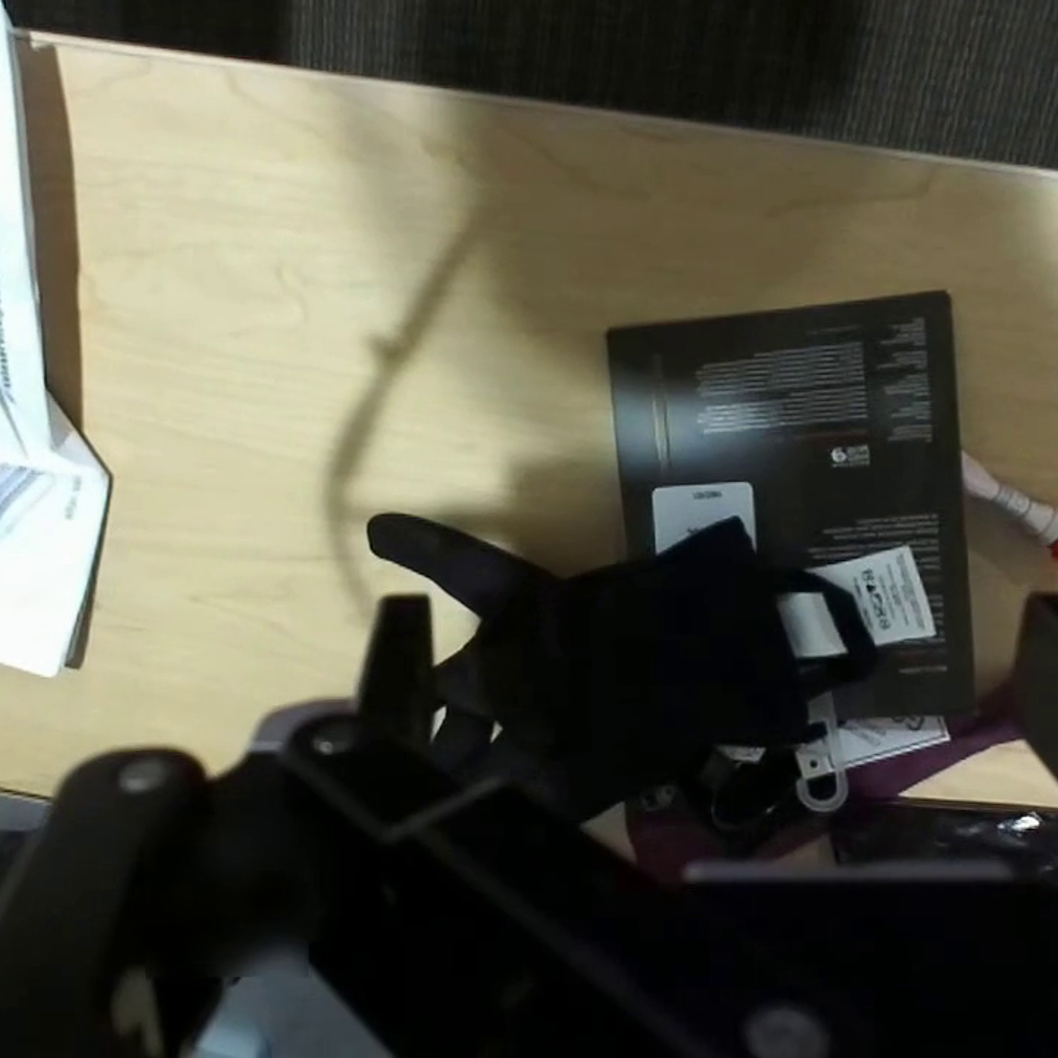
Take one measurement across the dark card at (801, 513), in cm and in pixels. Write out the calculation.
Actual size ≈ 12.7 cm
Opposite edges: (626, 526), (963, 502)
Apparent size = sqrt((963 - 626)^2 + (526 - 502)^2) = 338 px
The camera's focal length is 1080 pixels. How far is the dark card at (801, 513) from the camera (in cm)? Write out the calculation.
Depth = focal length * actual size / apparent size = 1080 * 12.7 / 338 = 40.6 cm
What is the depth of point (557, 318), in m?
0.42
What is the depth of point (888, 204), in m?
0.38
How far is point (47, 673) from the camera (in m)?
0.49
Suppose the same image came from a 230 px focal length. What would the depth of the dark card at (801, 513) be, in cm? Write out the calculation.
Depth = focal length * actual size / apparent size = 230 * 12.7 / 338 = 8.6 cm
